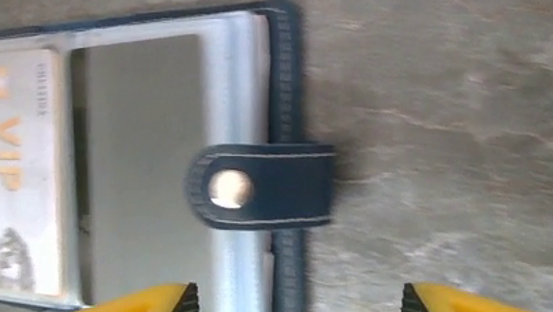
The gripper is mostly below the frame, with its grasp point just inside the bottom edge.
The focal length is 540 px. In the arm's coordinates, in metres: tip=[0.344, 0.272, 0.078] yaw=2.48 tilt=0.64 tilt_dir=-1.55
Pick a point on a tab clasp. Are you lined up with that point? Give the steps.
Tab clasp: pixel (265, 186)
Where the gripper would land if it went straight down: (389, 239)
Gap right in the image ≈ -0.024 m
Gap up in the image ≈ 0.016 m
Image right, in the arm's axes = (cos(yaw), sin(yaw)) = (cos(2.48), sin(2.48)) = (-0.789, 0.614)
Image up, in the arm's axes = (-sin(yaw), cos(yaw)) = (-0.614, -0.789)
Move = gap right * image right + gap up * image up = -0.024 * (-0.789, 0.614) + 0.016 * (-0.614, -0.789) = (0.009, -0.027) m
Goal = tip + move = (0.344, 0.272) + (0.009, -0.027) = (0.353, 0.245) m
Distance to move = sqrt(0.009^2 + (-0.027)^2) = 0.028 m
Lined up (within 0.02 m)? 0.028 >= 0.02, so no
